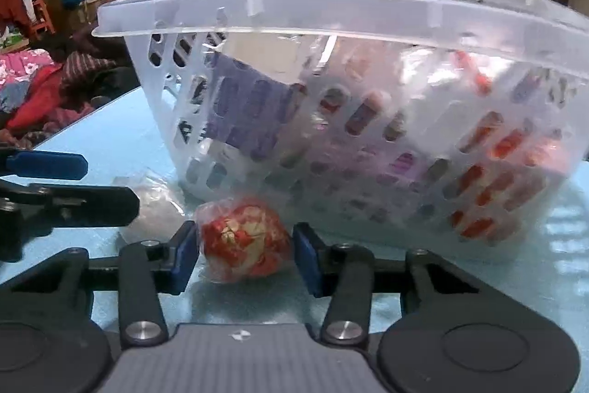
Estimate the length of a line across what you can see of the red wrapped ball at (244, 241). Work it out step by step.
Actual span ≈ 3.3 cm
Edge pixels: (238, 200), (251, 277)
Span in the image = √((251 − 238)² + (277 − 200)²) = 78 px
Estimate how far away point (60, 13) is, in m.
2.890
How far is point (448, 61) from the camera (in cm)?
10.2
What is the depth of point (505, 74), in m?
0.095
